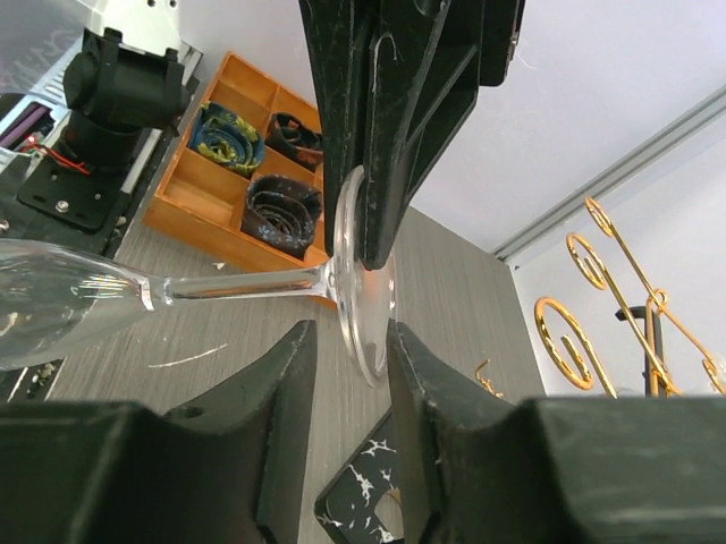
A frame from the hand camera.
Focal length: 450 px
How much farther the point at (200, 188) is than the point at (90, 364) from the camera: 17.1 centimetres.
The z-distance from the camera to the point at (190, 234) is 47.1 centimetres.
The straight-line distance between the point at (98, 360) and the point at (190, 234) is 16.1 centimetres.
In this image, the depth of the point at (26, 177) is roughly 40.6 centimetres.
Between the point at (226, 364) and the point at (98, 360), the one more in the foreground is the point at (98, 360).
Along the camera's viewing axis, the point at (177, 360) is 40.6 centimetres out.
